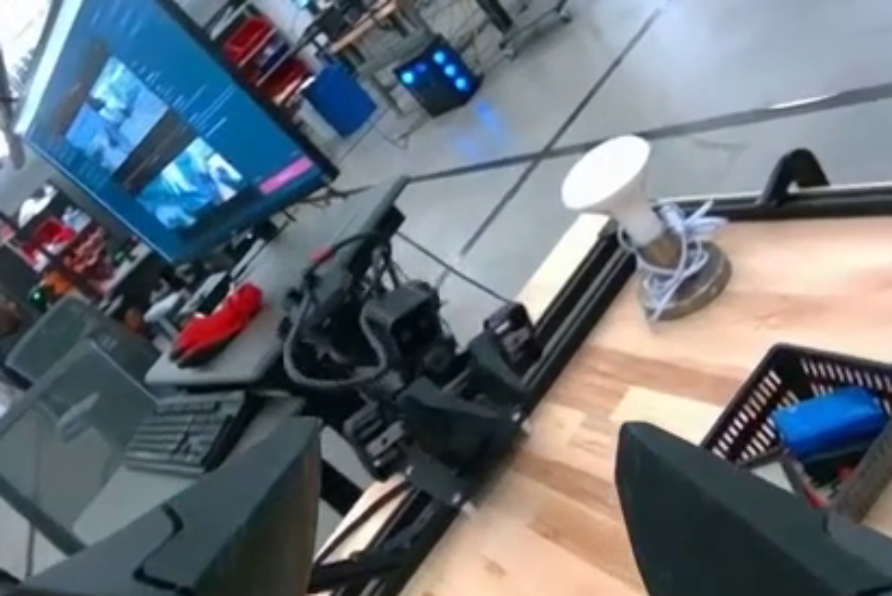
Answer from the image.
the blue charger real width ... 4 centimeters
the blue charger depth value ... 48 centimeters
